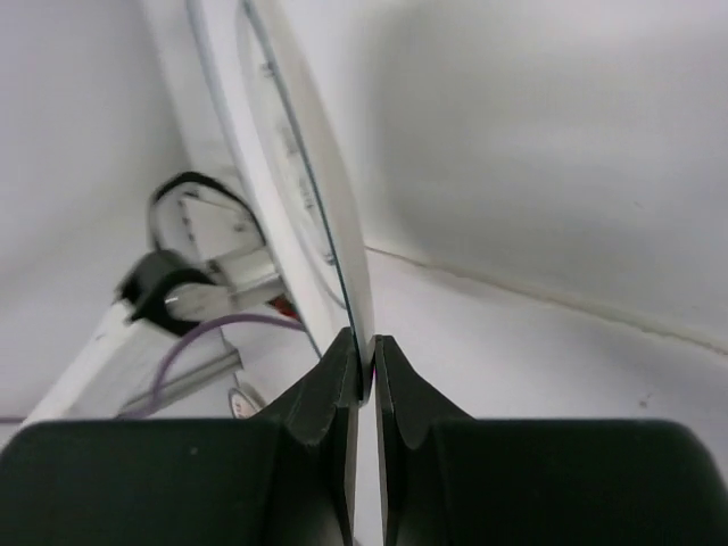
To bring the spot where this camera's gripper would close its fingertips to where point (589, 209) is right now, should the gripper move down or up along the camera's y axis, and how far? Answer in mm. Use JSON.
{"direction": "up", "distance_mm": 57}

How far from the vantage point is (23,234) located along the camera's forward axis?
640mm

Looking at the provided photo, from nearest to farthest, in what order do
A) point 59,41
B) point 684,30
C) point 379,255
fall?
point 684,30 → point 379,255 → point 59,41

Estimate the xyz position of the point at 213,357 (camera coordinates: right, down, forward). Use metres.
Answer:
(-0.298, 0.148, 0.835)

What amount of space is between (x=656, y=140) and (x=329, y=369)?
7.04 inches

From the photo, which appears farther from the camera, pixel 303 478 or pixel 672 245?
pixel 672 245

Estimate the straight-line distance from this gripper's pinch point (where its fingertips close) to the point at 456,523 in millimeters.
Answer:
115

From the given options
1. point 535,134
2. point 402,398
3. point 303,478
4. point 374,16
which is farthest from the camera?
point 374,16

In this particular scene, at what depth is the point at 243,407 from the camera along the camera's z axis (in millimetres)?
871

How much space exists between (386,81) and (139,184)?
0.577m

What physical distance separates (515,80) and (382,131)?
0.363 ft

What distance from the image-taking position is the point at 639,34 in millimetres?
183

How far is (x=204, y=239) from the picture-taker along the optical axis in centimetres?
71.8

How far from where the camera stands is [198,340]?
2.656 feet

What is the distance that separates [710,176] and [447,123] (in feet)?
0.459

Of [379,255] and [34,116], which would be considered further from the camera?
[34,116]

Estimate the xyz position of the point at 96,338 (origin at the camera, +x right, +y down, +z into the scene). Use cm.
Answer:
(-25.9, 5.6, 41.6)

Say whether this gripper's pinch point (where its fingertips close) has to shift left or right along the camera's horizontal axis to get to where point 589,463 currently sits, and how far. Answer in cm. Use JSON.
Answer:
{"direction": "right", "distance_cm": 1.8}

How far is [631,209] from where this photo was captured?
0.694 feet

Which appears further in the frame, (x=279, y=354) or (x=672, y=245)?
(x=279, y=354)

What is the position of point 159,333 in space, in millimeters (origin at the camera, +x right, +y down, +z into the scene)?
(-198, 51, 414)

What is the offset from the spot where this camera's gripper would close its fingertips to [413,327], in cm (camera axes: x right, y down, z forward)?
(3.7, 1.9, 22.8)

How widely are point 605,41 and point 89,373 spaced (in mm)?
452

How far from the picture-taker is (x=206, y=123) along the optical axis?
555 millimetres

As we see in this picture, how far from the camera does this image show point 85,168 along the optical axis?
67.1 cm

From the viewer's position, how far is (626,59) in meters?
0.189

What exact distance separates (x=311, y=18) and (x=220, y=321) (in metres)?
0.286
